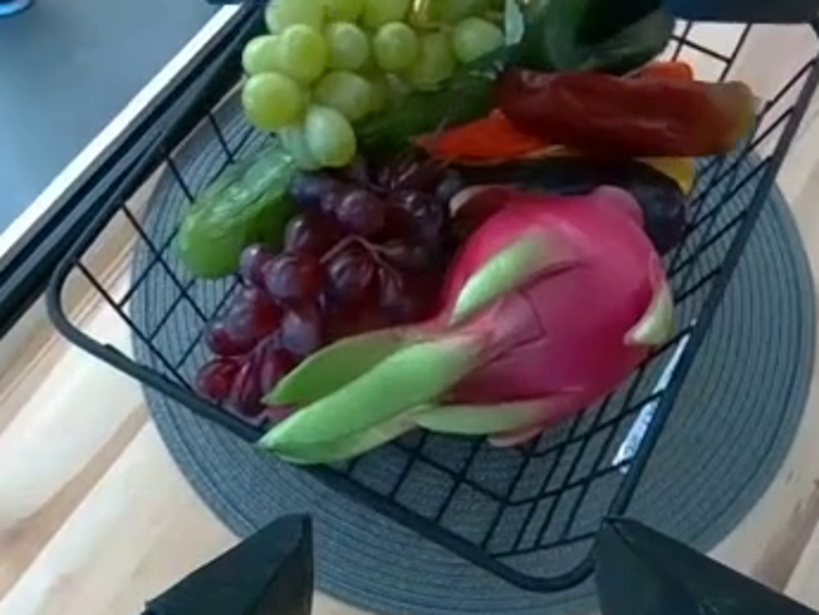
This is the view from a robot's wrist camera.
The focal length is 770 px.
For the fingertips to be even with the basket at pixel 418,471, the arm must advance 25.7 cm.
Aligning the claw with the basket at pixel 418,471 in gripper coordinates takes 0.1 cm to the left and 10.0 cm down.
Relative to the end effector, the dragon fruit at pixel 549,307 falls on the right.
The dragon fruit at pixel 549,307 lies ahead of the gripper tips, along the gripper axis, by 16.7 cm.
